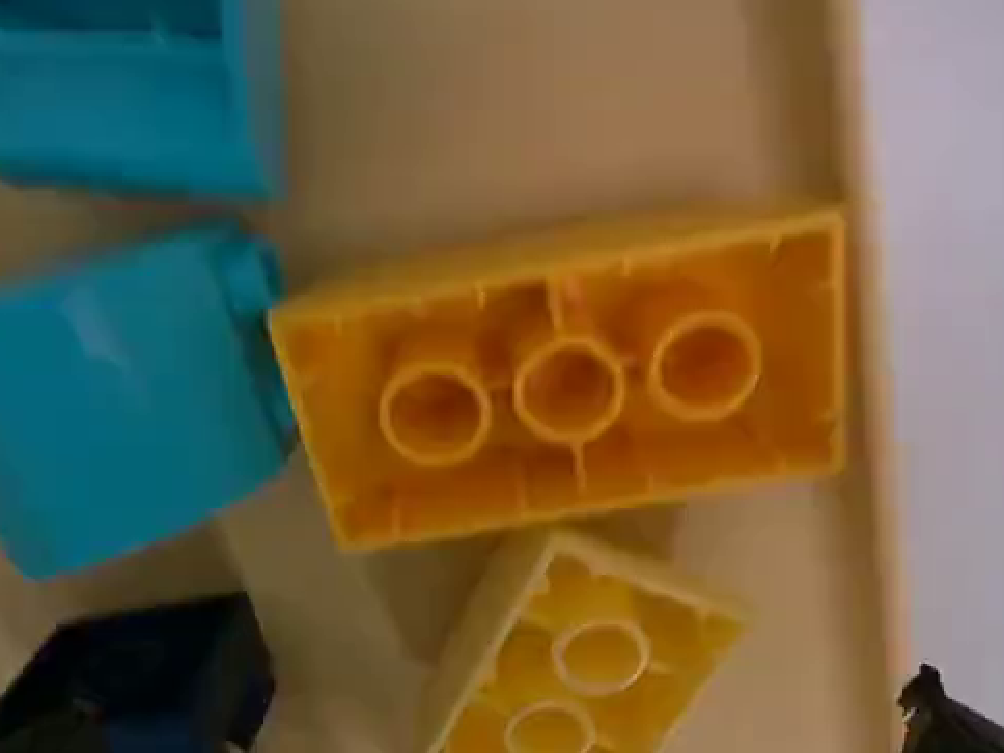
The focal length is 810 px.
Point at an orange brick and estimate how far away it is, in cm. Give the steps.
Location: (766, 341)
Endpoints: (300, 423), (845, 325)
Size in the image = √((845 - 300)² + (423 - 325)²) = 554 px
True size ≈ 6.6 cm
Distance = focal length · true size / size in the image = 810 · 6.6 / 554 = 9.6 cm
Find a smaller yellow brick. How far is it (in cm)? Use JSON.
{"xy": [602, 698], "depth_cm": 12.4}
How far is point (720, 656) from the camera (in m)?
0.12
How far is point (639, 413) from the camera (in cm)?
10.6
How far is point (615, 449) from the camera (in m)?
0.11
